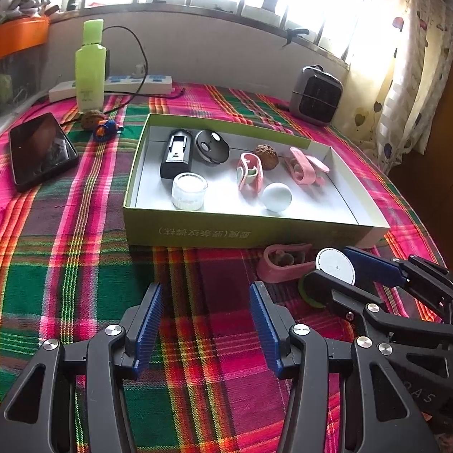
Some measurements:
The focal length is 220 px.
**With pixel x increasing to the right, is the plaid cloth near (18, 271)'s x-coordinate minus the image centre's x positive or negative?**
negative

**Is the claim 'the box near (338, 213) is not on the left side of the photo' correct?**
yes

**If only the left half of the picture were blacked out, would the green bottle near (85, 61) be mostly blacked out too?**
yes

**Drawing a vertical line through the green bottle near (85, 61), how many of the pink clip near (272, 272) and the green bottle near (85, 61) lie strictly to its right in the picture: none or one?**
one

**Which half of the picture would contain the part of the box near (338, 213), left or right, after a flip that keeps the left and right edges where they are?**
right

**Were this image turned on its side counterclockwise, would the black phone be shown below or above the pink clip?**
below

